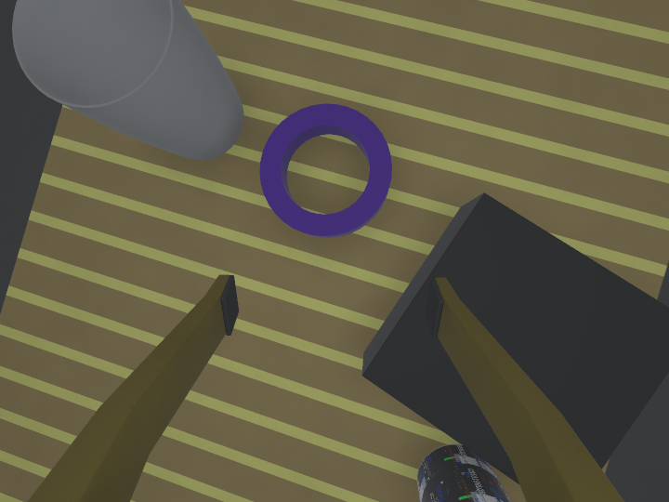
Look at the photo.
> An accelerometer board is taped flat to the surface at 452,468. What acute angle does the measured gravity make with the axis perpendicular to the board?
90°.
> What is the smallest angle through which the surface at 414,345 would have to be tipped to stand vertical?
90°.
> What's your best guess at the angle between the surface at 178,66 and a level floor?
90°.
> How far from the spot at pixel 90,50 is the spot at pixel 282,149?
15.3 cm.
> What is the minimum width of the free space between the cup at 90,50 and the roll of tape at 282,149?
3.2 cm.
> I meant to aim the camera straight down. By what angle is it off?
5°.
